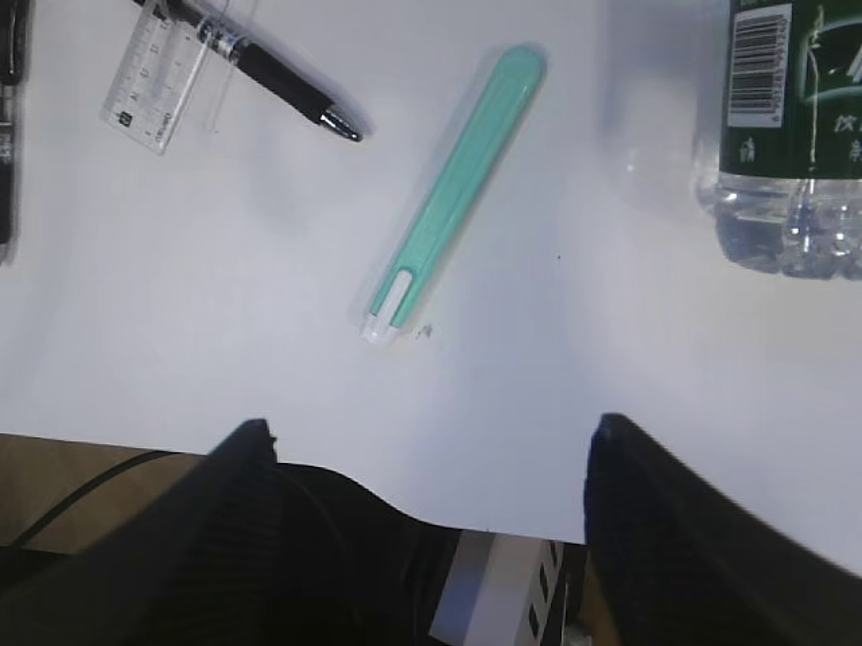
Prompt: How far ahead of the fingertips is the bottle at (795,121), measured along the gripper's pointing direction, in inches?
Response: 3.0 in

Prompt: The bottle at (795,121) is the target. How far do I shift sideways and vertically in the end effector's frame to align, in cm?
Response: right by 9.9 cm, up by 4.3 cm

